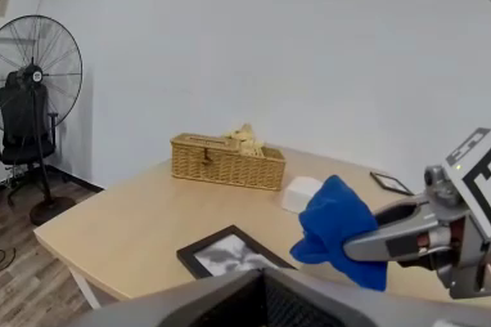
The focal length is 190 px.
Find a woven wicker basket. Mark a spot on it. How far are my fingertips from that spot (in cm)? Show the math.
Where the fingertips would meet: pixel (267, 267), depth ≈ 11.0 cm
Woven wicker basket: pixel (198, 157), depth ≈ 47.9 cm
Ahead = object depth − fingertip depth = 47.9 − 11.0 = 36.9 cm
Right of the fingertips ≈ -15.0 cm
Down from the fingertips ≈ -10.6 cm
Distance = √(ahead² + right² + down²) = √(36.9² + (-15.0)² + (-10.6)²) = 41.2 cm
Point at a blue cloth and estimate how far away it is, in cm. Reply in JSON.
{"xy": [336, 214], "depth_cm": 19.3}
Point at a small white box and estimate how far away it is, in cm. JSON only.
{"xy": [301, 189], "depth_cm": 42.3}
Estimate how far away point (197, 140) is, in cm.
50.5
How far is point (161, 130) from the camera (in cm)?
122.8
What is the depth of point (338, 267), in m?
0.191
